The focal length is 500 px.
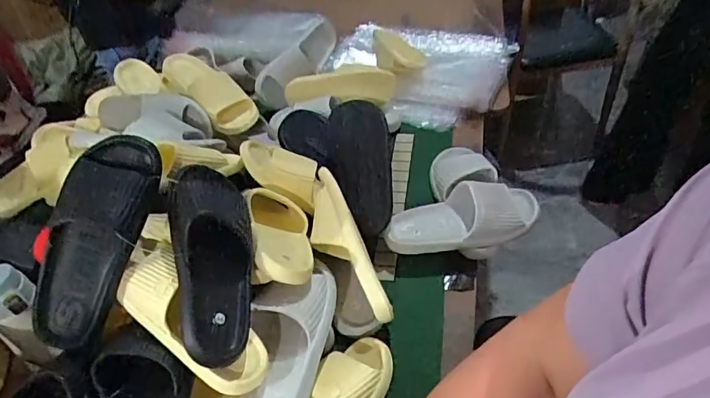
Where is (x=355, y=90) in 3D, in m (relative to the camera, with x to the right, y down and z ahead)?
(0.002, -0.252, 1.155)

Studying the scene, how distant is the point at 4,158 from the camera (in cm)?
150.4

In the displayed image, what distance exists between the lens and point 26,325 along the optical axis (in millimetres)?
626

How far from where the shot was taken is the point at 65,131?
1003 mm

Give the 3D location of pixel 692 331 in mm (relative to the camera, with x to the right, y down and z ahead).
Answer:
(143, 56, 211)

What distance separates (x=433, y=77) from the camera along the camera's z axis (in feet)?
3.830

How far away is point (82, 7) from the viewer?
133.1 centimetres

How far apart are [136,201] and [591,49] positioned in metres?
1.976

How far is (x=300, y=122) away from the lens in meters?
0.984

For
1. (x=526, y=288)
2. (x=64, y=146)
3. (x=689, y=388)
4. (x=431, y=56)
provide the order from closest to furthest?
(x=689, y=388) → (x=64, y=146) → (x=431, y=56) → (x=526, y=288)

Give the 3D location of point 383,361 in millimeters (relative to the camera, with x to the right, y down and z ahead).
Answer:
(39, 219, 673)

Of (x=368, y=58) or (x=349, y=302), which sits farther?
(x=368, y=58)

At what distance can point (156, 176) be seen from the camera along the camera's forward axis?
0.672m

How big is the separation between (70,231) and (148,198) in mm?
102

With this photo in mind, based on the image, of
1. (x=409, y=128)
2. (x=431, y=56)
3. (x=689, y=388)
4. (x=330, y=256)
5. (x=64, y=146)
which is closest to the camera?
(x=689, y=388)

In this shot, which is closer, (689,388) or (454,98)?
(689,388)

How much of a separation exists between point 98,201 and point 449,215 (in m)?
0.537

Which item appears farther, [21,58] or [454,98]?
[21,58]

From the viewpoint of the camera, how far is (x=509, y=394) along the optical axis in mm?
398

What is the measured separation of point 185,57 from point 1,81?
3.013 feet

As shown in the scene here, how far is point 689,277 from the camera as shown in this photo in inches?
9.05

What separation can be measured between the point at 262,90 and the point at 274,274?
614mm

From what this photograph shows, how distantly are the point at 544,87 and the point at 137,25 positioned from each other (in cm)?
162.2
